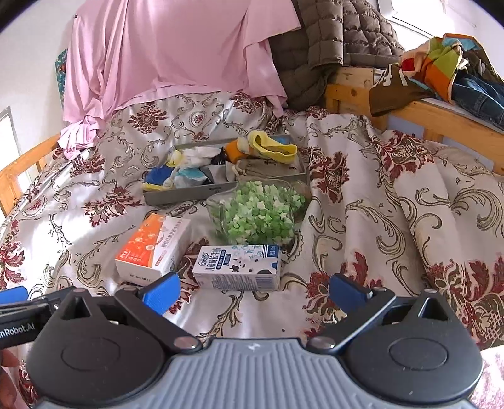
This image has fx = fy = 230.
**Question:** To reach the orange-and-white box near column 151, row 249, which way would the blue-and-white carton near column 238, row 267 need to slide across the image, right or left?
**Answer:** left

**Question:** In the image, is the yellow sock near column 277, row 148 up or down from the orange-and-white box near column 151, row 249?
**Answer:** up

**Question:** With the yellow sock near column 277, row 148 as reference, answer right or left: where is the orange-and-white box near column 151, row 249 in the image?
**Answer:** left

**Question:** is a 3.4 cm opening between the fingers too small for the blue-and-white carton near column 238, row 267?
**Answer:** yep

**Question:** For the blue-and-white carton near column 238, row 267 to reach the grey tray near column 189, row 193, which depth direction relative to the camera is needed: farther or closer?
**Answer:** farther

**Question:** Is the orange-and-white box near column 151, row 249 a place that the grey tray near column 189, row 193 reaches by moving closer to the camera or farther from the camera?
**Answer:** closer

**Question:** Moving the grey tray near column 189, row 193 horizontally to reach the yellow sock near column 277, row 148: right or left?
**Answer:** right

